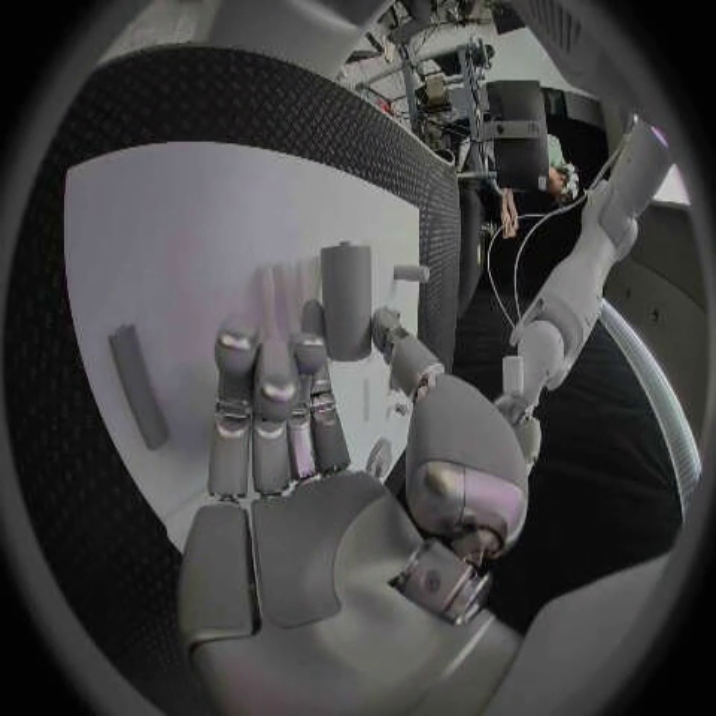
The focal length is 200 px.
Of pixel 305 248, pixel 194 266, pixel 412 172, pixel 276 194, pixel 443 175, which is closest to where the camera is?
pixel 194 266

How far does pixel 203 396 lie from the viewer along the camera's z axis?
99 millimetres

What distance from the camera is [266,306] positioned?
12.3 cm

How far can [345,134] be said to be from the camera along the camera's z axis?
0.146m

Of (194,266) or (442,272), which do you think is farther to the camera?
(442,272)

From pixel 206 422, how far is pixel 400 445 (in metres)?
0.339

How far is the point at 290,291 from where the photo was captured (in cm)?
13.3

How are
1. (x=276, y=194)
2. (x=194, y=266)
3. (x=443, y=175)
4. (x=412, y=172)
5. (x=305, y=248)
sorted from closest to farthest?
1. (x=194, y=266)
2. (x=276, y=194)
3. (x=305, y=248)
4. (x=412, y=172)
5. (x=443, y=175)

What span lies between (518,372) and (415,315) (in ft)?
0.590

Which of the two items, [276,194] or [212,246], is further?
[276,194]

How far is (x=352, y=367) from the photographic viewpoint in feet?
0.668

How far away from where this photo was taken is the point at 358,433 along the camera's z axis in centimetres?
23.6

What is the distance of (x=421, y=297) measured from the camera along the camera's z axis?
33.5 cm

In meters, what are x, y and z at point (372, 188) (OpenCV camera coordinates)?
(0.021, -0.141, 0.182)

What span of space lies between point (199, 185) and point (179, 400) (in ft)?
0.316

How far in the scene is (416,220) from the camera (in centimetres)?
27.7

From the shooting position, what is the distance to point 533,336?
0.228 meters

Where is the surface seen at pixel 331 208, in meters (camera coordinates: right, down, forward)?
(-0.017, -0.099, 0.148)

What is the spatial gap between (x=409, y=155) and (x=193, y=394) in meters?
0.348

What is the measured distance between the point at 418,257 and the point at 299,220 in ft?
0.739

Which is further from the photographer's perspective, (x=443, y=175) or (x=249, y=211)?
(x=443, y=175)

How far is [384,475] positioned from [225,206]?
319 millimetres

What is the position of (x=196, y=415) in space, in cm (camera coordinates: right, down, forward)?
(-9.3, 2.8, 9.6)
